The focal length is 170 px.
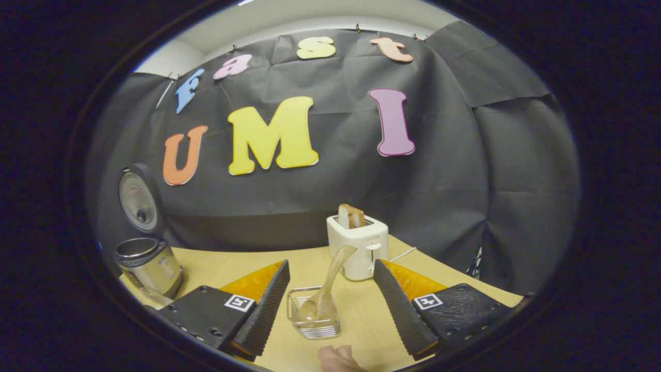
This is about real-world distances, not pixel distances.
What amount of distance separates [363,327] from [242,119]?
838mm

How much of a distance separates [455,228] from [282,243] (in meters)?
0.706

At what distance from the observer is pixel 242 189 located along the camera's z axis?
58.5 centimetres

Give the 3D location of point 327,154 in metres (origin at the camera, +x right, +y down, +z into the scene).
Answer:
(-0.002, -0.187, 0.580)

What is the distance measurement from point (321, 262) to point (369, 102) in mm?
686

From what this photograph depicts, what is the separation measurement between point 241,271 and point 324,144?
566 millimetres

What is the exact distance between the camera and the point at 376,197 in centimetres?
61.4

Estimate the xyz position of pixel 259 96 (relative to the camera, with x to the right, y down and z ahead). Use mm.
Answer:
(-292, -507, 556)

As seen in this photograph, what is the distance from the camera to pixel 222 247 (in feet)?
2.003

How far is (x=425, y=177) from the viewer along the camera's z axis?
57.9 cm

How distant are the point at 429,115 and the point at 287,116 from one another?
22.70 inches

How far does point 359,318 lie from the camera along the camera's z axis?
0.818 ft

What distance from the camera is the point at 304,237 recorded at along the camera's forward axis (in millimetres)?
626

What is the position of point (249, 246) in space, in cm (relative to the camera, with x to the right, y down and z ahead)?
(-31.6, 20.7, 61.7)

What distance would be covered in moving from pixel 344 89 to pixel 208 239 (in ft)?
3.030

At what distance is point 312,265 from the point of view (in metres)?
0.503

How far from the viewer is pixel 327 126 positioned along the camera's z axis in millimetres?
569

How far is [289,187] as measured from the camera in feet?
1.939
